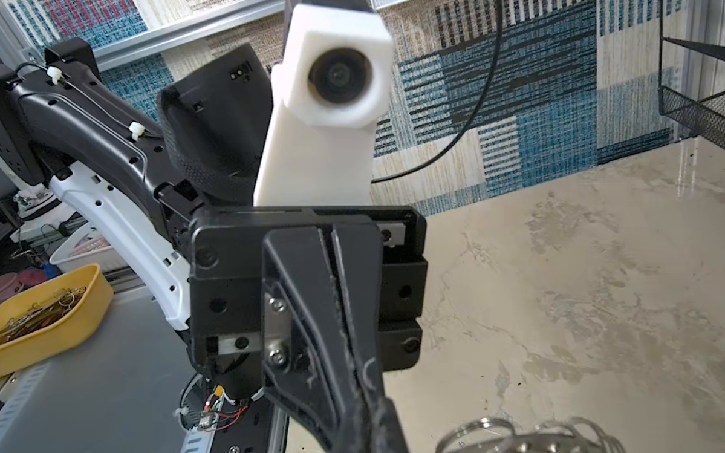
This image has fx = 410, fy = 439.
Along the camera's viewing axis, pixel <131, 10> is 23.7 in out.
A straight line from pixel <231, 13> to pixel <180, 16> would be 3.4 in long.
Depth comparison of pixel <345, 364> and pixel <35, 233>: the farther is pixel <35, 233>.
The vector from pixel <345, 364> to pixel <594, 161> has a length of 31.1 in.
Seen from the camera, pixel <384, 58> lies at a depth of 5.3 in.
The depth at pixel <231, 13> is 23.2 in.
The camera sees pixel <594, 161> at a depth of 29.7 in.
Along the camera's viewing axis, pixel <180, 16> is 23.9 in out.
